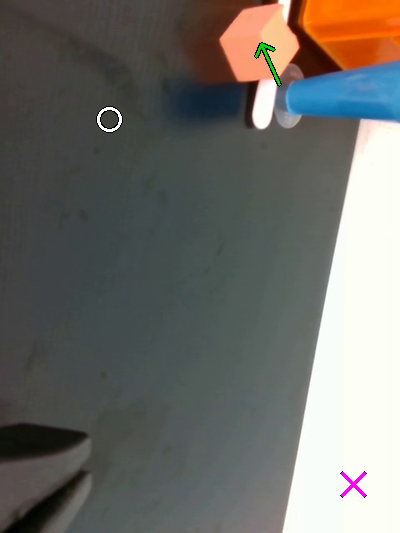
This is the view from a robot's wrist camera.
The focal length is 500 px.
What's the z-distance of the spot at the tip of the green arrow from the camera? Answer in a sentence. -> The spot at the tip of the green arrow is at a depth of 256 millimeters.
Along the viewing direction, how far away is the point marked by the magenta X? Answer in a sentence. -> The depth at the point marked by the magenta X is 409 millimeters.
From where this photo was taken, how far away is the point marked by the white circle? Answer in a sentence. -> The depth of the point marked by the white circle is 232 millimeters.
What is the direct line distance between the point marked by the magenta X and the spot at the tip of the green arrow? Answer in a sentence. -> The real-world distance between the point marked by the magenta X and the spot at the tip of the green arrow is approximately 342 millimeters.
